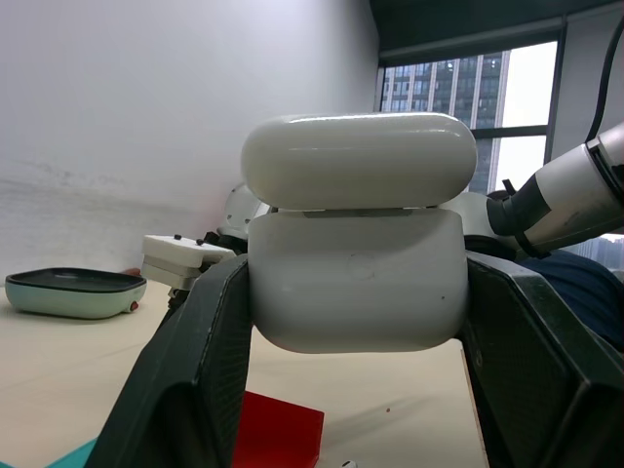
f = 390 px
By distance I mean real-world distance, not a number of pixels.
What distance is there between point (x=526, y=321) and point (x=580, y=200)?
27.5 cm
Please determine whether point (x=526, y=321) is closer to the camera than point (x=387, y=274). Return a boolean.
true
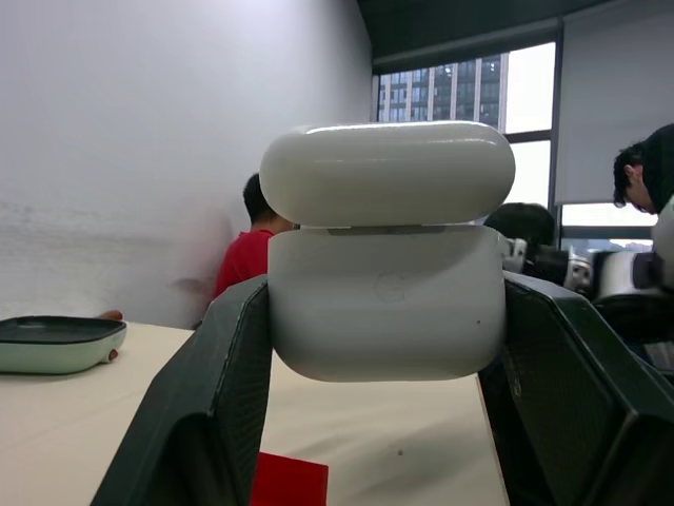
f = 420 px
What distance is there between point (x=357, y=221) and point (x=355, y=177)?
1.1 cm
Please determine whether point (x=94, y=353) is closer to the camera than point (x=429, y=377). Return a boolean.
false
